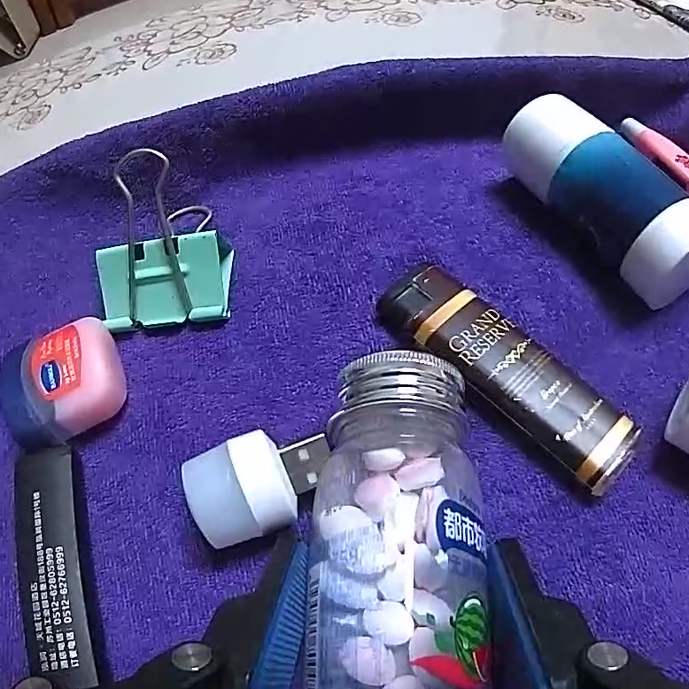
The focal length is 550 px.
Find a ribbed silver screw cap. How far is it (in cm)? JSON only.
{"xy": [402, 380], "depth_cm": 11.7}
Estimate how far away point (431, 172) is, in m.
0.186
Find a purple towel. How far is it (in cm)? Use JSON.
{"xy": [317, 190], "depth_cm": 18.1}
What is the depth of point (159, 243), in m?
0.145
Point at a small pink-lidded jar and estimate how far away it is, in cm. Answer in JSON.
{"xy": [64, 379], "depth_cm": 12.9}
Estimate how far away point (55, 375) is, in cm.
12.8
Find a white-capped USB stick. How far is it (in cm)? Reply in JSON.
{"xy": [250, 476], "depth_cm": 11.4}
